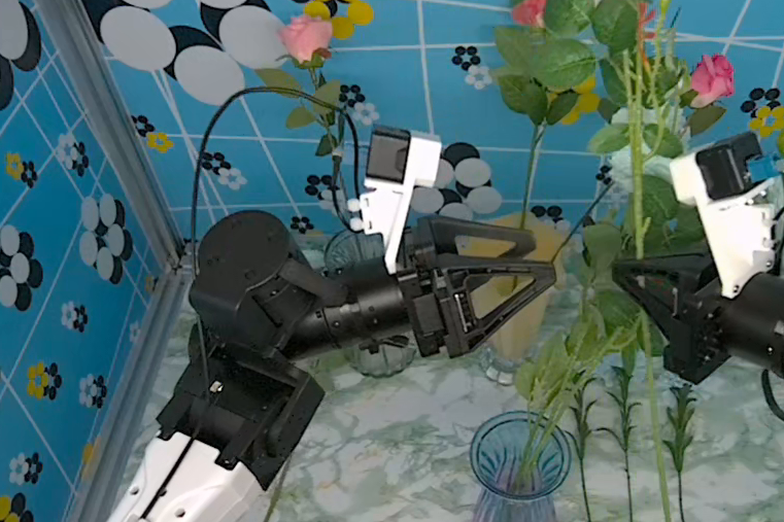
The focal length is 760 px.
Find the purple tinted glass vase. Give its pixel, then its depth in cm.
(522, 459), 78.0 cm
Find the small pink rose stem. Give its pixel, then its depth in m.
(713, 77), 0.788 m
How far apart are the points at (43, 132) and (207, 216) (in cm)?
31.9
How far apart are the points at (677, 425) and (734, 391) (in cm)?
11.4
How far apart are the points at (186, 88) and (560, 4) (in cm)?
74.1
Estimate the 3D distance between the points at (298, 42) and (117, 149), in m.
0.381
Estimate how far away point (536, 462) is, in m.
0.786
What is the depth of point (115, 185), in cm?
111.2
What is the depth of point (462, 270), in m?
0.480
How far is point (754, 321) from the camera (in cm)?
45.8
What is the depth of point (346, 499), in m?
0.958
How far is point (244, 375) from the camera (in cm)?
50.9
